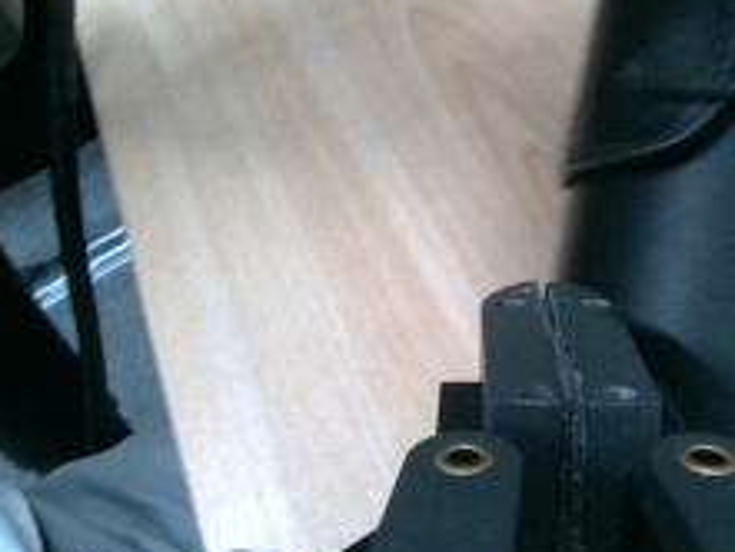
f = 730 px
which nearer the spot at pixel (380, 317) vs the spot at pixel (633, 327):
spot at pixel (633, 327)
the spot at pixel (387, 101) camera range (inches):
9.8
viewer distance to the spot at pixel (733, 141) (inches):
4.3
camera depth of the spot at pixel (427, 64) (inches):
9.9
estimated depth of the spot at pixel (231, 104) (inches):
11.0
